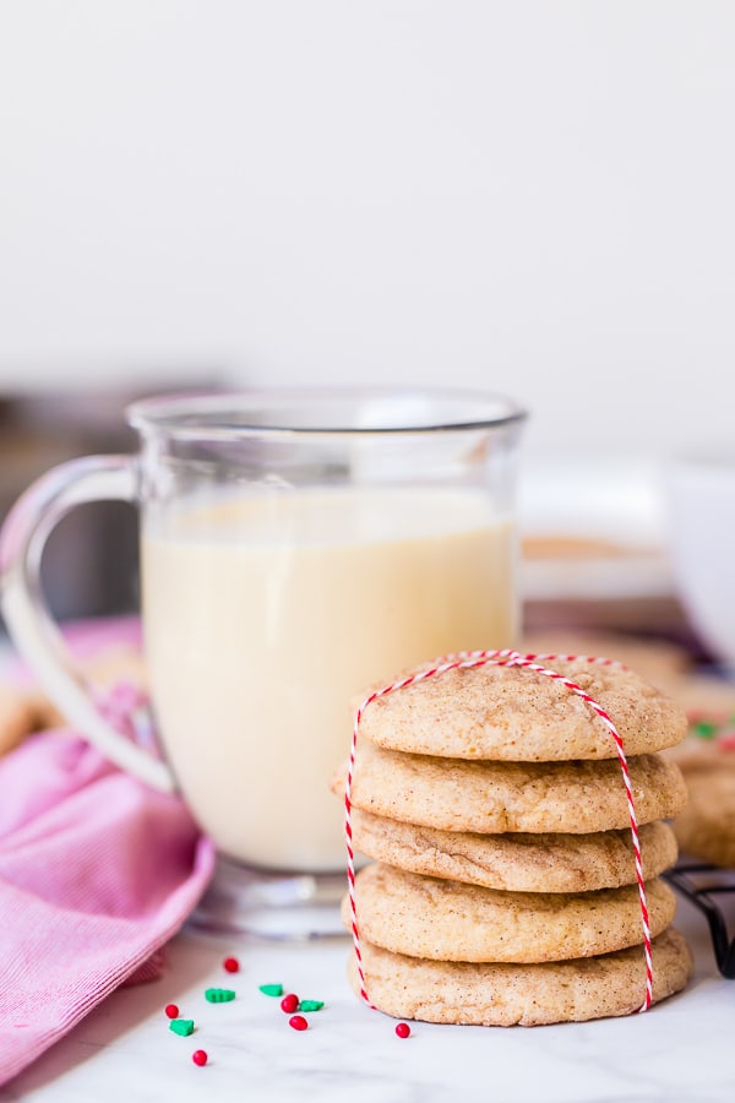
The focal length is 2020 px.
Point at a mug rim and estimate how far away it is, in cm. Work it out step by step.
Pixel: (312, 401)
Edge pixels: (125, 416), (526, 412)
Apparent size = sqrt((526 - 125)^2 + (416 - 412)^2) = 401 px
Real size ≈ 9.7 cm
Depth = focal length * real size / apparent size = 2020 * 9.7 / 401 = 48.9 cm
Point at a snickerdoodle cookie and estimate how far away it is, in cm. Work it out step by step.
Pixel: (511, 793)
Edge pixels: (332, 786), (685, 798)
Apparent size = sqrt((685 - 332)^2 + (798 - 786)^2) = 353 px
Real size ≈ 6.6 cm
Depth = focal length * real size / apparent size = 2020 * 6.6 / 353 = 37.8 cm
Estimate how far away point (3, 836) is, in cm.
46.6
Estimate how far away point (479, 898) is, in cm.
38.0
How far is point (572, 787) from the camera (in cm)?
37.6
